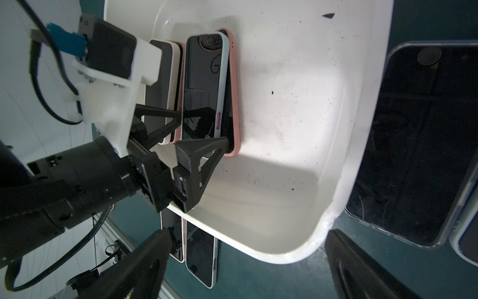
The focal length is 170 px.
**Which is in closer range of the fingertips, the pale-blue-cased phone @ (204, 85) or the pink-cased phone @ (234, 108)?**
pink-cased phone

**Q: fingertip offset to the storage box @ (297, 116) in gripper frame? Answer in m.**
right by 0.061, then up by 0.030, then forward by 0.124

**How far left/right must the TCP travel to sit in line with the white-cased phone @ (165, 85)? Answer in m.**
left by 0.121

